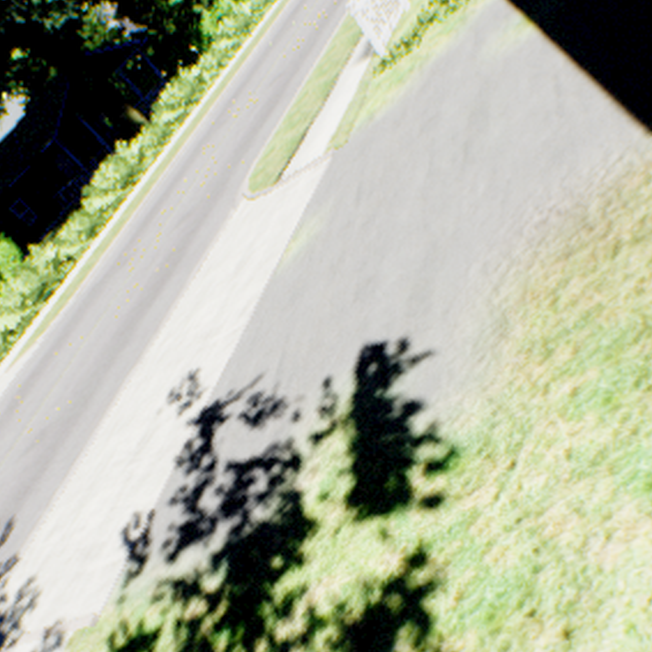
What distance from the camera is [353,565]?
563 centimetres

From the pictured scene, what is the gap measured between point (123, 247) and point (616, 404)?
21.6m

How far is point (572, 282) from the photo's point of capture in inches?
259

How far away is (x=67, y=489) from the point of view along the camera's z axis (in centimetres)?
1147

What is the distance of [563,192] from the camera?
786 centimetres

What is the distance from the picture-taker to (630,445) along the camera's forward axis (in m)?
4.78

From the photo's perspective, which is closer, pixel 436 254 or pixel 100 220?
pixel 436 254

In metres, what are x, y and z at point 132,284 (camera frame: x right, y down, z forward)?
(-5.01, -0.92, 19.41)

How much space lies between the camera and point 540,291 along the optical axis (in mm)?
6803

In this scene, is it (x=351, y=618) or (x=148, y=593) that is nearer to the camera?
(x=351, y=618)

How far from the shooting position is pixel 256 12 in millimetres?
45107

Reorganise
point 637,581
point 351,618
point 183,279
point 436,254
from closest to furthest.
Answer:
1. point 637,581
2. point 351,618
3. point 436,254
4. point 183,279

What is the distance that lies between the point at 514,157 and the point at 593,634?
6.46 meters

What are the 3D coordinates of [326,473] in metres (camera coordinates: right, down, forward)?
(0.00, 1.43, 6.90)

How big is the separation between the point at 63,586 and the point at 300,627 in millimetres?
4744

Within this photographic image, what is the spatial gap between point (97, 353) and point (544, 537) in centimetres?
1377

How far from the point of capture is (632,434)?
484cm

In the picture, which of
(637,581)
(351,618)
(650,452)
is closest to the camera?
(637,581)

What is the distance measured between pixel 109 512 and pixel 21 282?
774 inches

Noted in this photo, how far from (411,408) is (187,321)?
7441 millimetres

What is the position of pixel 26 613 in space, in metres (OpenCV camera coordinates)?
(-3.94, 3.78, 9.01)

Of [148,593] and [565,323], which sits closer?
[565,323]

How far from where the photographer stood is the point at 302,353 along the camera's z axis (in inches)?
364
